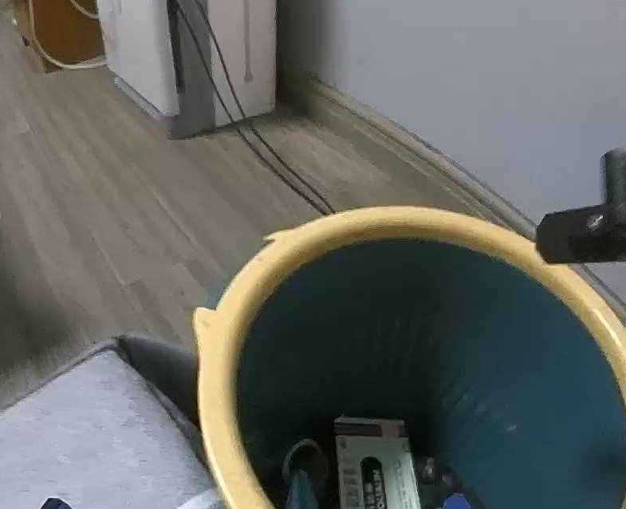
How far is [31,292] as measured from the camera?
59.6 centimetres

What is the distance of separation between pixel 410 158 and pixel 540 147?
247 millimetres

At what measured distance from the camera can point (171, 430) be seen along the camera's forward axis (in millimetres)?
229

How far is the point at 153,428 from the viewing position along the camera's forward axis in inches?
8.94

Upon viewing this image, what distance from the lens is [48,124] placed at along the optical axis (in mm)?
964

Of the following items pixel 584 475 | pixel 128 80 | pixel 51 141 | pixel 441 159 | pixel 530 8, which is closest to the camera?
pixel 584 475

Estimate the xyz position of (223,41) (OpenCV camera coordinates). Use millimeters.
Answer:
(-147, -393, 821)

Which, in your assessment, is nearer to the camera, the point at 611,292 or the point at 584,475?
the point at 584,475

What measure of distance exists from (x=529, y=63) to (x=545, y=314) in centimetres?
40.7

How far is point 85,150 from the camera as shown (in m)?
0.869

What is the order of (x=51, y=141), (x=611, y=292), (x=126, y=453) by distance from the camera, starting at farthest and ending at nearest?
(x=51, y=141) > (x=611, y=292) > (x=126, y=453)

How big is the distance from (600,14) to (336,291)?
1.532 ft

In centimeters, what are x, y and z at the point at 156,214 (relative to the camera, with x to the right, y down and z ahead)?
(-23.5, -6.8, 72.6)

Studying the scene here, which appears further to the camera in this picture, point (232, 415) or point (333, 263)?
point (333, 263)

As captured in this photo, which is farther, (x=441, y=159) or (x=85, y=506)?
(x=441, y=159)

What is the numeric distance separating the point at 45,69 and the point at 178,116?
0.697 meters

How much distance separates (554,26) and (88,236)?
0.701 m

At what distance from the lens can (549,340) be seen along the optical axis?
12.17 inches

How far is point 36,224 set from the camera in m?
0.702

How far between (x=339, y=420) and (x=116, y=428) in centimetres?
25.3

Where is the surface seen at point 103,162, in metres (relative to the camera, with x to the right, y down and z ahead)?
(-0.375, -0.184, 0.837)

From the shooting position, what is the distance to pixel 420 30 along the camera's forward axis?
687 millimetres

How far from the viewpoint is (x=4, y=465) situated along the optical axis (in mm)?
202
